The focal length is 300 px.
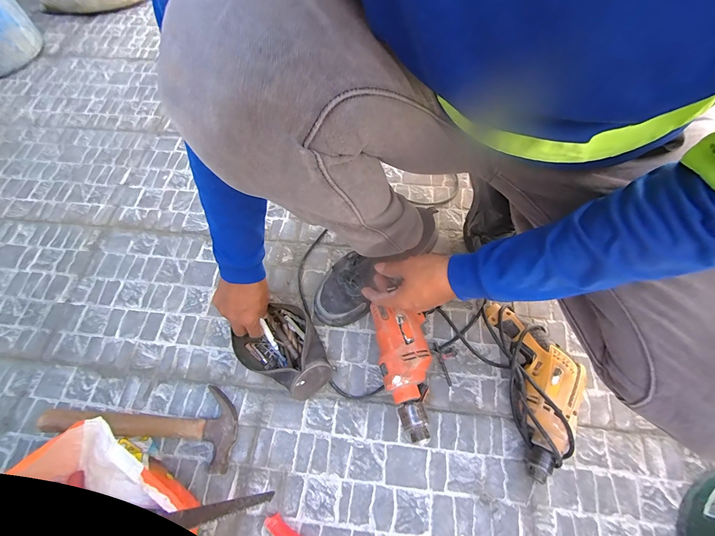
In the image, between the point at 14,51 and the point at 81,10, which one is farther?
the point at 81,10

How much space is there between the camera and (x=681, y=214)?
21.7 centimetres

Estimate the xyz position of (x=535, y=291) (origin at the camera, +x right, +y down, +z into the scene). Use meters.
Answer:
(0.183, 0.024, 0.310)

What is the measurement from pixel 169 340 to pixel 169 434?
0.552 ft

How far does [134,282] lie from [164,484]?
0.415 m

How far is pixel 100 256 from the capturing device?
0.671 m

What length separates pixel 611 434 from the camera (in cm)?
50.8

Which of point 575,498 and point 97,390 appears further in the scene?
point 97,390

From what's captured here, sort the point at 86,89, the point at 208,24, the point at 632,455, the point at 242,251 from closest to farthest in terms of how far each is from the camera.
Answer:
the point at 208,24
the point at 242,251
the point at 632,455
the point at 86,89

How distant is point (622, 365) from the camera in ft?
1.005

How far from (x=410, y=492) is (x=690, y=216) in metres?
0.498

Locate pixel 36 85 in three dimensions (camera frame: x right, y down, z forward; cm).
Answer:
(-98.4, -55.8, 92.7)

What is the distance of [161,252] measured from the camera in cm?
67.2

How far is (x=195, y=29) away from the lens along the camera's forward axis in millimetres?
164

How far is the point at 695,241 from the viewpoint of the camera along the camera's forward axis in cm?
21.5

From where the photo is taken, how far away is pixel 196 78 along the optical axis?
17.0 cm

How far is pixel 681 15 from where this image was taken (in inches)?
5.03

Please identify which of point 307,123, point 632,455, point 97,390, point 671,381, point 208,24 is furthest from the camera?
point 97,390

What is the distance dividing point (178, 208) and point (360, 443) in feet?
2.131

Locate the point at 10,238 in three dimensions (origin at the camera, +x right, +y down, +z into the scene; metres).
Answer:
(-0.800, -0.068, 0.698)

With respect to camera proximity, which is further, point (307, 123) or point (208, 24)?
point (307, 123)

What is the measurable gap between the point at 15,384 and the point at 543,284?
88.8 cm

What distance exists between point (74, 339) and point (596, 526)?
0.964m
